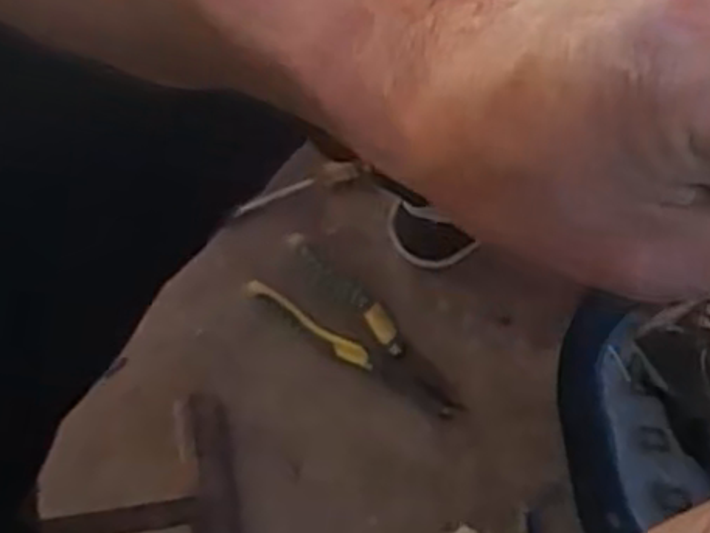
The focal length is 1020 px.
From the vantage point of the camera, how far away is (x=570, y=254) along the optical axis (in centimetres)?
21.4

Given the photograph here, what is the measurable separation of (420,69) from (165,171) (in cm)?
35.4

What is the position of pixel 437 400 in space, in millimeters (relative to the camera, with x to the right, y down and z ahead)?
(73, 111, 844)

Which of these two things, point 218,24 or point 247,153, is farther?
point 247,153

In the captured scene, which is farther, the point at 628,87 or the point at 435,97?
the point at 435,97

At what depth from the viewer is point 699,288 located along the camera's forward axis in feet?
0.67

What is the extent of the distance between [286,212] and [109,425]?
0.23 meters

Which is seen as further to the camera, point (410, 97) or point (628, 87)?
point (410, 97)

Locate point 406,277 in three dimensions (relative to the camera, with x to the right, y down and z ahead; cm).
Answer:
(4.9, 1.0, 87.2)

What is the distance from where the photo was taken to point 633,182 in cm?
19.3

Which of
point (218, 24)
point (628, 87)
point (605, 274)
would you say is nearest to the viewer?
point (628, 87)

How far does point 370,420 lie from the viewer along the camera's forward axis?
85.7 centimetres

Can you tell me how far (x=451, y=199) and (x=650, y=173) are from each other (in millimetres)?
54

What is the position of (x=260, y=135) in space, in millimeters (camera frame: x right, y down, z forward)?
(-45, -69, 565)

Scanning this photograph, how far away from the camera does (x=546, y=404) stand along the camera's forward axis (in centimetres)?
80.8

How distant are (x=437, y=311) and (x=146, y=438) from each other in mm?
270

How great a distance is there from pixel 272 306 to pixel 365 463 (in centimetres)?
15.2

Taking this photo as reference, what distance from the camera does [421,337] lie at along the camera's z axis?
86.0 cm

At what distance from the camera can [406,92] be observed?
23.8 centimetres

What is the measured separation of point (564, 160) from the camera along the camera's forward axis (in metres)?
0.20

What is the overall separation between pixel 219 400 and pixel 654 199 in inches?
28.45

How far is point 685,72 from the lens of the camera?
17.2cm

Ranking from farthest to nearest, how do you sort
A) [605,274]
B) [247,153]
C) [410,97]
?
[247,153], [410,97], [605,274]
